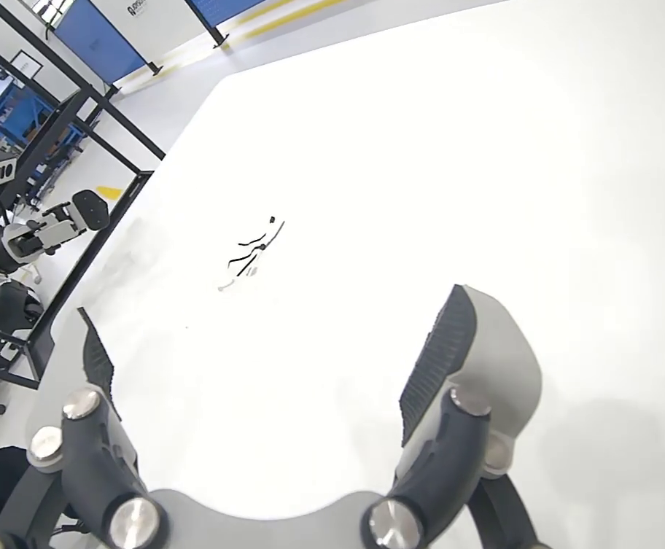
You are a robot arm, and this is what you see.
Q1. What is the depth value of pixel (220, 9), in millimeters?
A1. Approx. 2404 millimeters.

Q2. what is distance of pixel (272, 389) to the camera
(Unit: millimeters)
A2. Approx. 282 millimeters.

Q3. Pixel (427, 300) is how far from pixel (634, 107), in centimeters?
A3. Approx. 19.5 centimeters.

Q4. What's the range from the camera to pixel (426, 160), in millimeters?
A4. Approx. 322 millimeters.

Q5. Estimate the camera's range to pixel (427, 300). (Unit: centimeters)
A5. Approx. 25.8 centimeters.

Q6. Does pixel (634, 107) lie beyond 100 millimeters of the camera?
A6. Yes.

